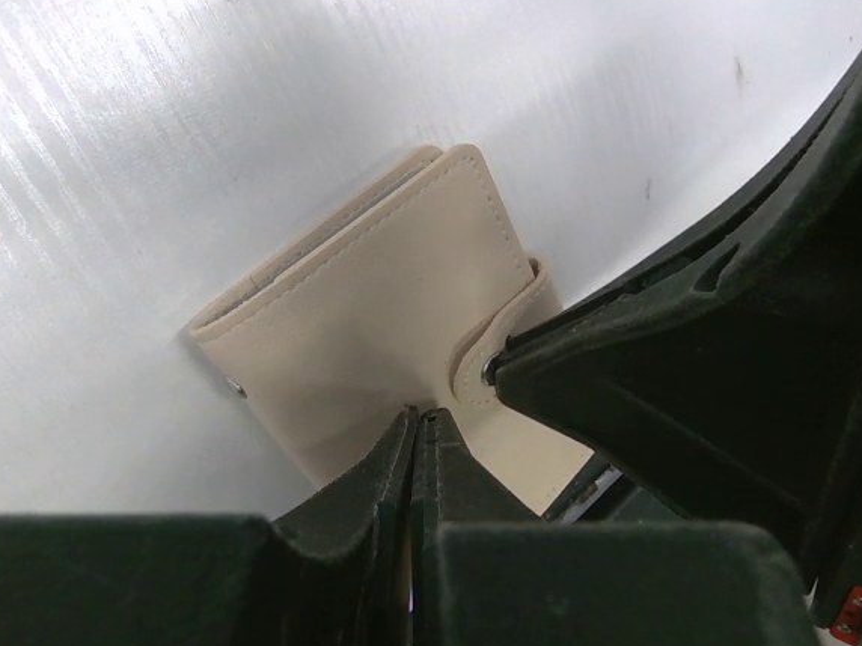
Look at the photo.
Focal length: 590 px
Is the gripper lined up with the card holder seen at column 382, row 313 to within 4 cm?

Yes

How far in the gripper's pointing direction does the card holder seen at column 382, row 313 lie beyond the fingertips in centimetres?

1.4 cm

